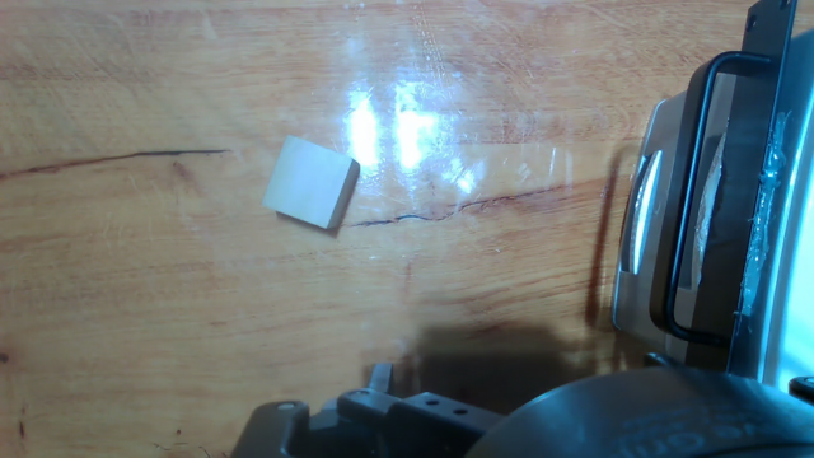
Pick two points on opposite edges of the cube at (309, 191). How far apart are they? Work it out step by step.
True span ≈ 5.1 cm
Opposite edges: (299, 220), (325, 147)
Span in the image = √((325 - 299)² + (220 - 147)²) = 77 px
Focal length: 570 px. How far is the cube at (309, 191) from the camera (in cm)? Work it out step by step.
Distance = focal length · true span / span in the image = 570 · 5.1 / 77 = 37.8 cm
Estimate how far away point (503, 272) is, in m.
0.427
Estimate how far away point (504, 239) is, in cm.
42.7
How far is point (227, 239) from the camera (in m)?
0.427
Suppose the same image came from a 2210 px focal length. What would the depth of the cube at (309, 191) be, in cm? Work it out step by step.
Distance = focal length · true span / span in the image = 2210 · 5.1 / 77 = 146.4 cm
